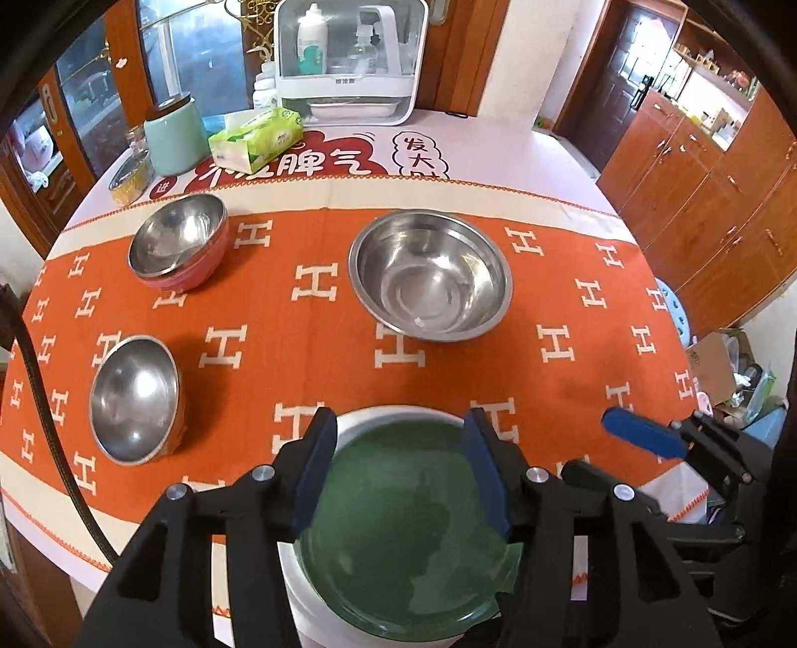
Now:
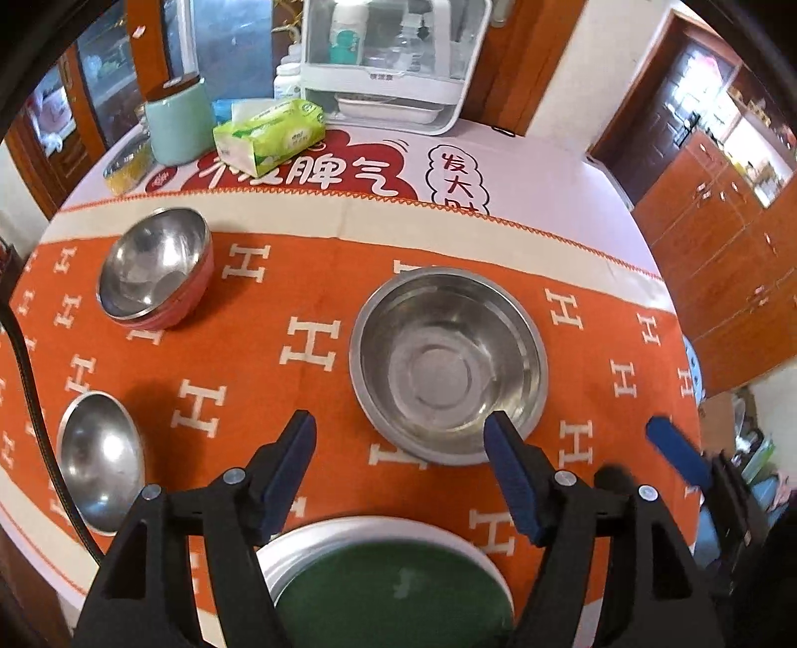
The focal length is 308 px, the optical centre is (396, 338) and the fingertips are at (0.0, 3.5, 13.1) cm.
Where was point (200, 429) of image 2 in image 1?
[226, 364]
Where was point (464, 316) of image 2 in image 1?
[435, 246]
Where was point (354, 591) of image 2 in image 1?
[373, 472]
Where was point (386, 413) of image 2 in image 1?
[386, 314]
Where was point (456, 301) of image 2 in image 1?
[426, 235]
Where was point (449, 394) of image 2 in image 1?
[433, 307]
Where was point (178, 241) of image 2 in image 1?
[197, 219]
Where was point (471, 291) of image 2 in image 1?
[438, 225]
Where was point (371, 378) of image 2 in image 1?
[368, 292]
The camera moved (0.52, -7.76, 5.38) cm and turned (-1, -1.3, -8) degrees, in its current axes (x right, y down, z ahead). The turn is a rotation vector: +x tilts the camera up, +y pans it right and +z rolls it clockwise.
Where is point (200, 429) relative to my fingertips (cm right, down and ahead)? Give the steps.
Match in image 1: (226, 364)
Lens distortion: too large to triangulate
Estimated depth ≈ 20.6 cm
Right of the camera ≈ -16.0 cm
Down from the camera ≈ 7.4 cm
Offset = (right, down, depth) - fingertips = (-16.0, 7.4, 20.6) - (0.0, 3.5, 13.1) = (-16.0, 3.9, 7.5) cm
Would the fingertips close on that exact spot? no
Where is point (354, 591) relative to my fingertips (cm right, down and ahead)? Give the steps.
Match in image 1: (373, 472)
Lens distortion: too large to triangulate
Estimated depth ≈ 15.0 cm
Right of the camera ≈ -2.7 cm
Down from the camera ≈ 16.6 cm
Offset = (right, down, depth) - fingertips = (-2.7, 16.6, 15.0) - (0.0, 3.5, 13.1) = (-2.7, 13.1, 1.9) cm
Would the fingertips close on that exact spot? no
